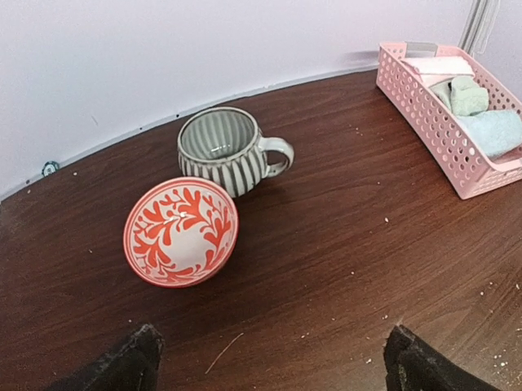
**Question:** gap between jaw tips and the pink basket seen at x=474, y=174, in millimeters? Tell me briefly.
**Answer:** Roughly 320 mm.

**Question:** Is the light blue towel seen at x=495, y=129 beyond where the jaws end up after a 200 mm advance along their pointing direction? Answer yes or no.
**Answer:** Yes.

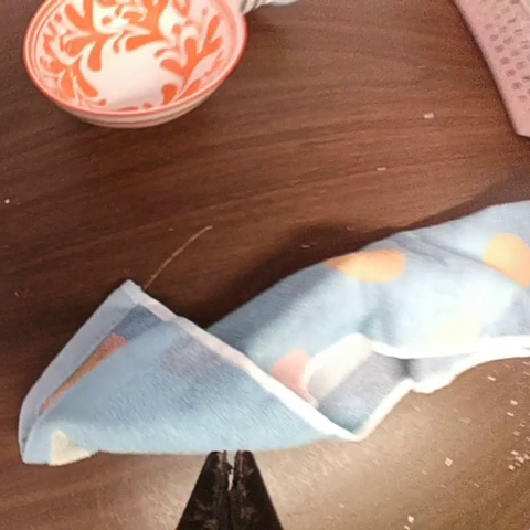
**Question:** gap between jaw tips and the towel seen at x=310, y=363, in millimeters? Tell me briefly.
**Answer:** Roughly 113 mm.

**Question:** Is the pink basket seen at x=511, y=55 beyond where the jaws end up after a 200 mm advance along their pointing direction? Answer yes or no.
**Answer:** Yes.

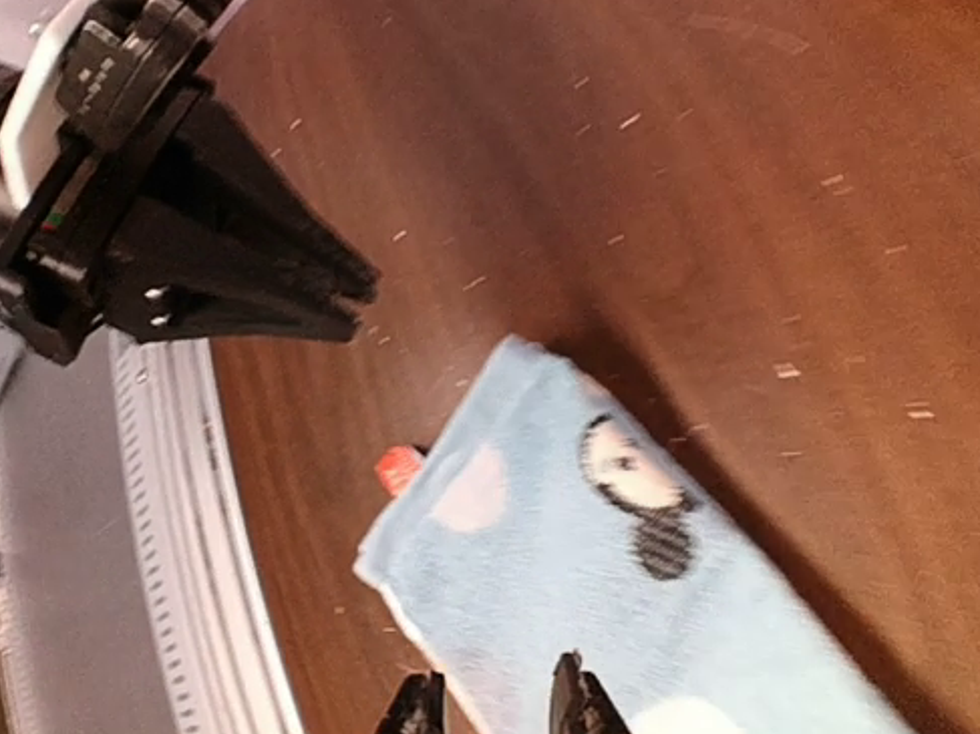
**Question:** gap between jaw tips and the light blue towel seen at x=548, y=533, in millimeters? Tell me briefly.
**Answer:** Roughly 137 mm.

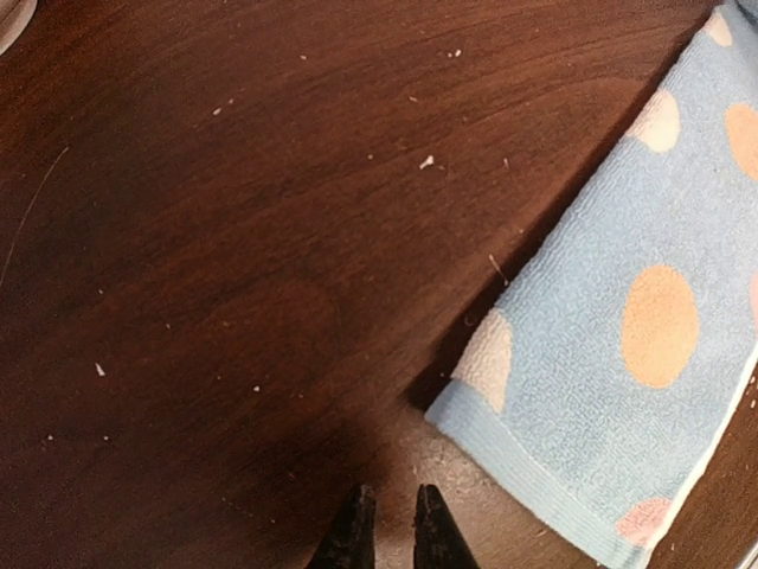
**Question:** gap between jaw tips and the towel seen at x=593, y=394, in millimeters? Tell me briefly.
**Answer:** Roughly 74 mm.

